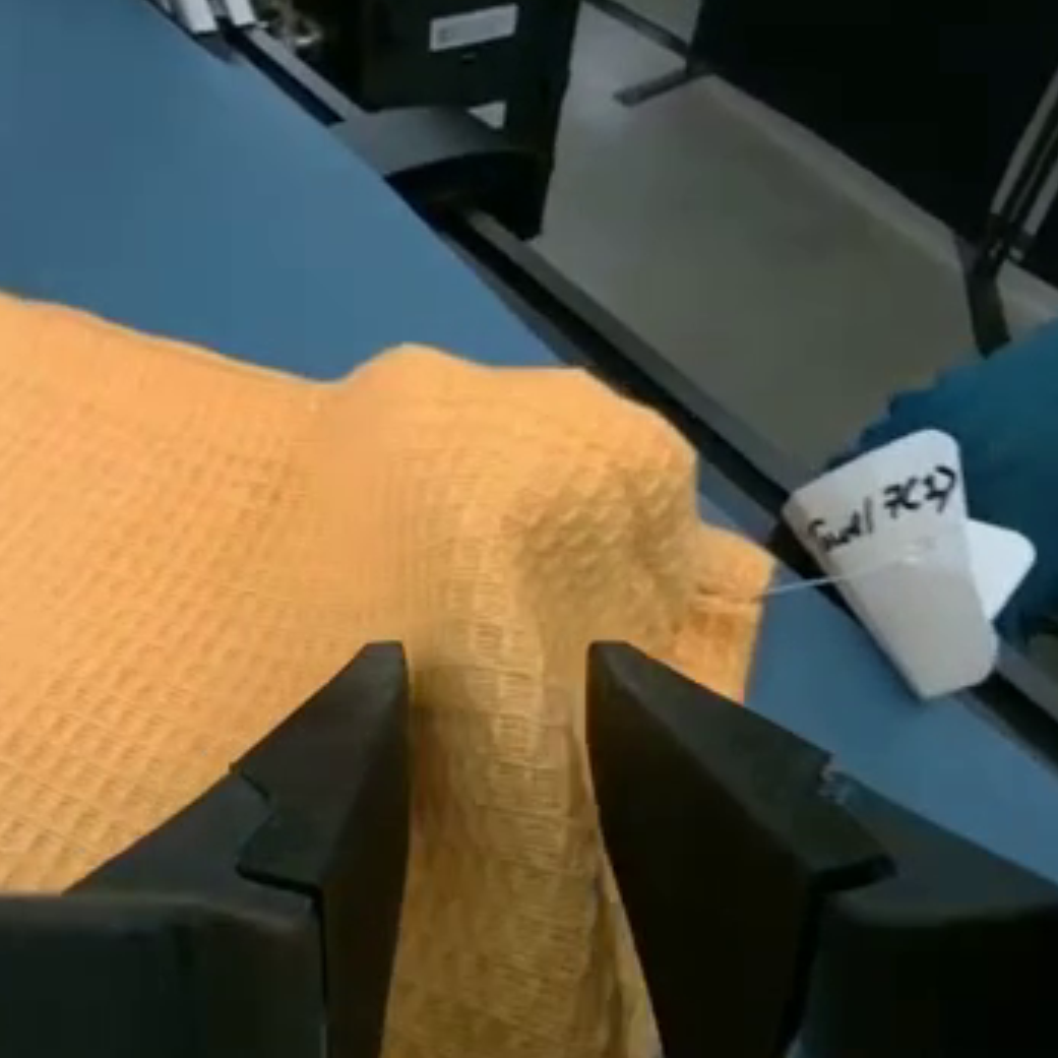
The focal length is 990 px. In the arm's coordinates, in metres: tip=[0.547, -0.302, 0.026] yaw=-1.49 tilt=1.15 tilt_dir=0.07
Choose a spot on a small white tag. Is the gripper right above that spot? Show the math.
Small white tag: at (916, 556)
Going straight down, the gripper lands at: (501, 705)
Gap right in the picture ≈ 0.054 m
Gap up in the picture ≈ 0.023 m
Picture right, in the arm's axes = (cos(yaw), sin(yaw)) = (cos(-1.49), sin(-1.49)) = (0.081, -0.997)
Picture up, in the arm's axes = (-sin(yaw), cos(yaw)) = (0.997, 0.081)
Move = gap right · picture right + gap up · picture up = 0.054 · (0.081, -0.997) + 0.023 · (0.997, 0.081) = (0.027, -0.052) m
New position = tip + move = (0.547, -0.302) + (0.027, -0.052) = (0.574, -0.354) m
Distance to move = √(0.027² + (-0.052)²) = 0.059 m
Lined up (within 0.02 m)? 0.059 ≥ 0.02, so no
